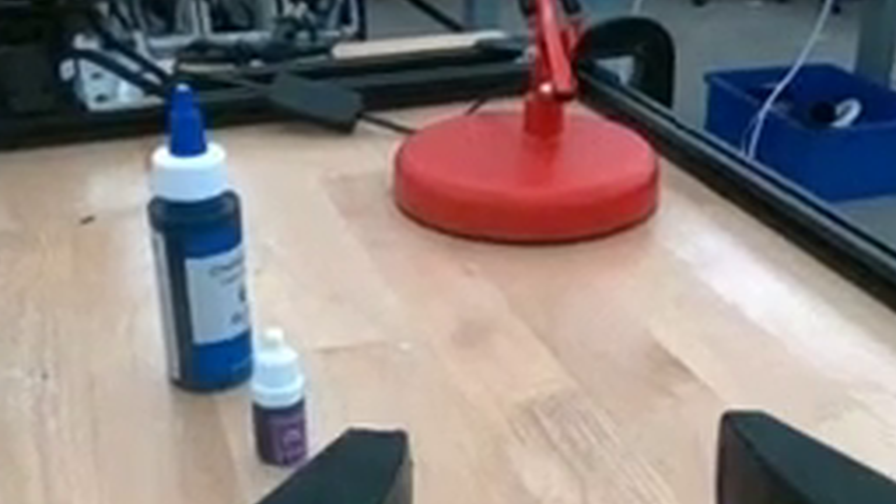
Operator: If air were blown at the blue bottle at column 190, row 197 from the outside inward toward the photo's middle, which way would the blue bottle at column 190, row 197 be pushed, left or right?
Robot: right
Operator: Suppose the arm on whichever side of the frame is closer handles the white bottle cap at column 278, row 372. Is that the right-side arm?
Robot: no
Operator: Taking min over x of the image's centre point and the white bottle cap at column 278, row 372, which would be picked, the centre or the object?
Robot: the object
